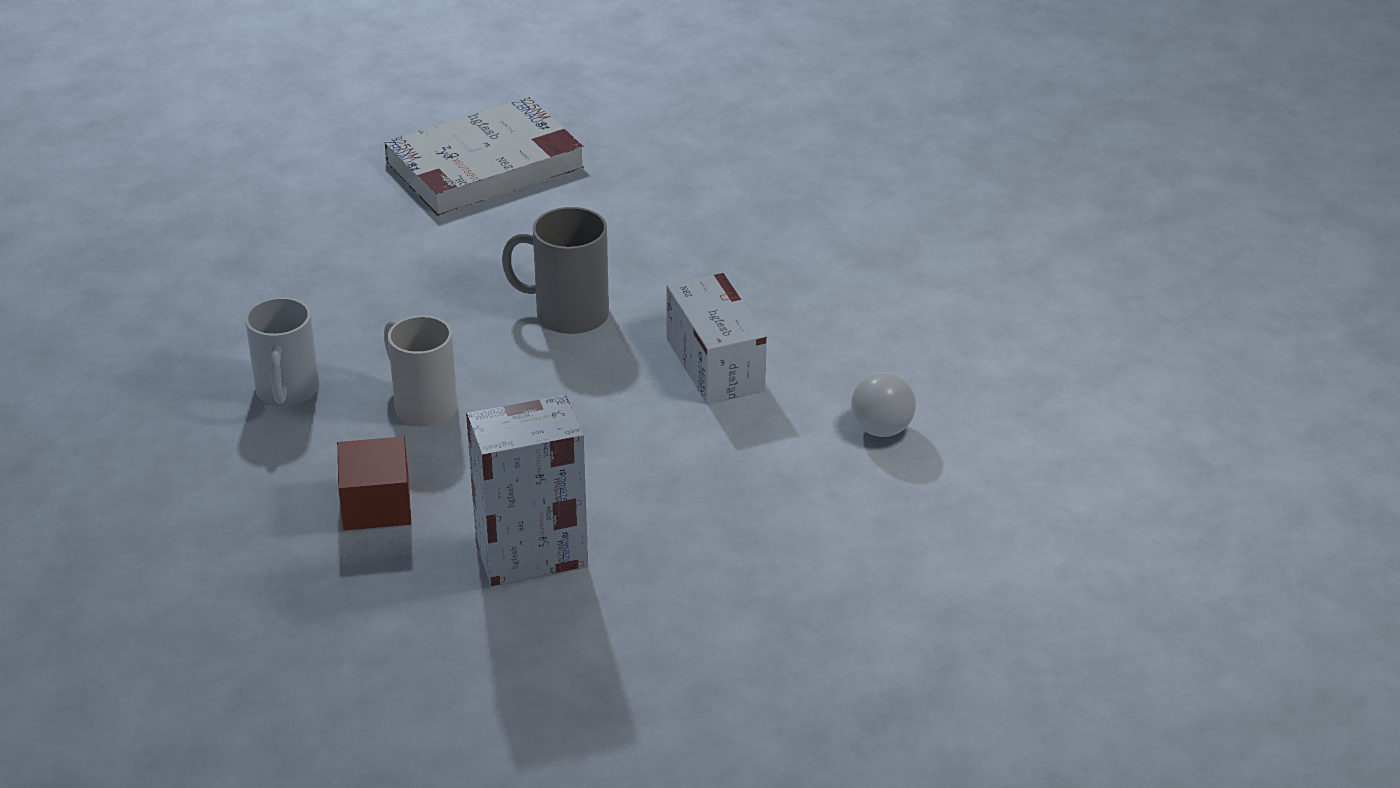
(1) Along the viewing direction, how far away is the mug at column 566, row 269? Report lengths in cm. A rough figure will do. Return JSON.
Solution: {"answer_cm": 244}
(2) Am I right that the book at column 483, row 155 is closer to the camera than the ball at column 883, row 404, or not? Return JSON.
Solution: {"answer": false}
(3) From the camera, how far is the spot at pixel column 428, row 179? Report lengths in cm. A rough figure will do. Return JSON.
Solution: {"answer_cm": 268}
(4) Estimate how far from the lens the spot at pixel column 968, row 762 is. Report lengths in cm. A rough figure will do. Return JSON.
Solution: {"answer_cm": 200}
